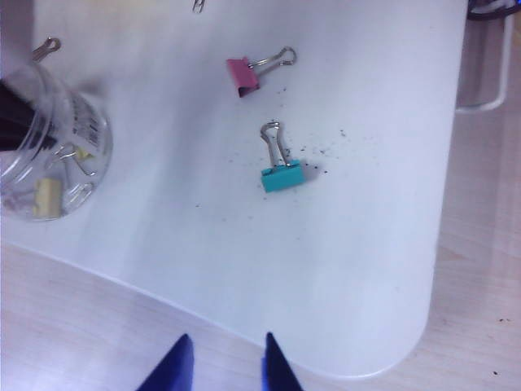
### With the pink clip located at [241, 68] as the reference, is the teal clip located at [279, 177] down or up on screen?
down

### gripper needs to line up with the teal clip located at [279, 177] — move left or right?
right

